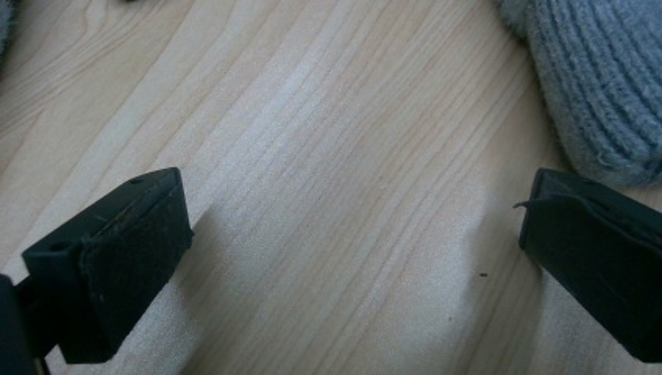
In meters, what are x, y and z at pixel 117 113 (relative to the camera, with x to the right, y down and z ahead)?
(-0.071, -0.025, 0.112)

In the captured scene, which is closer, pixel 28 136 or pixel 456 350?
pixel 456 350

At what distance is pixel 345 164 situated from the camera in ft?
0.344

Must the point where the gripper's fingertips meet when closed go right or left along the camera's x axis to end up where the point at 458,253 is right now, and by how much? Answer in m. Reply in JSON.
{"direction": "right", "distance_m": 0.026}

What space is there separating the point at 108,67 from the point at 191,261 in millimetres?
78

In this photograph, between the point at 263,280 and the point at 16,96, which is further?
the point at 16,96

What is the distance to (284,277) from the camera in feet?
0.303

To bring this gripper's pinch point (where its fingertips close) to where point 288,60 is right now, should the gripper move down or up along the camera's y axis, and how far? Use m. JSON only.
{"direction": "up", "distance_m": 0.047}

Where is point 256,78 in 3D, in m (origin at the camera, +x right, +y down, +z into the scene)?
(-0.026, -0.038, 0.117)

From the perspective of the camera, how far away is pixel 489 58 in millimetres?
121

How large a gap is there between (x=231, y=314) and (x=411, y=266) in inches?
1.96

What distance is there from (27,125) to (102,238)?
8.6 cm

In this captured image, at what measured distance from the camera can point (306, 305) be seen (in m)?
0.090

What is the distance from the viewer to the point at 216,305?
0.089 m

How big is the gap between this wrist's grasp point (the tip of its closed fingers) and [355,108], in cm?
2.8

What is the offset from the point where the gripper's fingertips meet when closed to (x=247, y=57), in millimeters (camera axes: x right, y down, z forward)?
(-40, -49, 9)

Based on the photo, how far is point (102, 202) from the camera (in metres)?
0.066

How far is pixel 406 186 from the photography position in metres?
0.102

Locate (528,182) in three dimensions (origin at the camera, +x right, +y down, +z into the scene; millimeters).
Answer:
(60, -2, 103)

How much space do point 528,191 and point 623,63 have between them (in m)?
0.039

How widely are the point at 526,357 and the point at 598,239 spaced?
39 millimetres

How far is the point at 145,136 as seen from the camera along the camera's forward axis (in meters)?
0.108

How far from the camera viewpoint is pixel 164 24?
0.126 meters

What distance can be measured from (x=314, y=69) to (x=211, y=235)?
0.215 feet

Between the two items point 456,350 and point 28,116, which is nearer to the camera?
point 456,350
